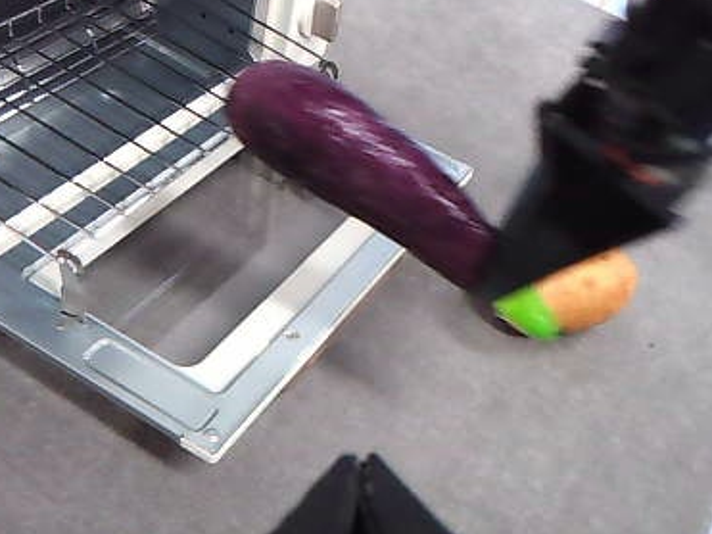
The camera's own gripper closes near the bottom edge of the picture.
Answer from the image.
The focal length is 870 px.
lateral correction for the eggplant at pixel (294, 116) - left
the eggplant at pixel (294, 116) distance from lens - 37 centimeters
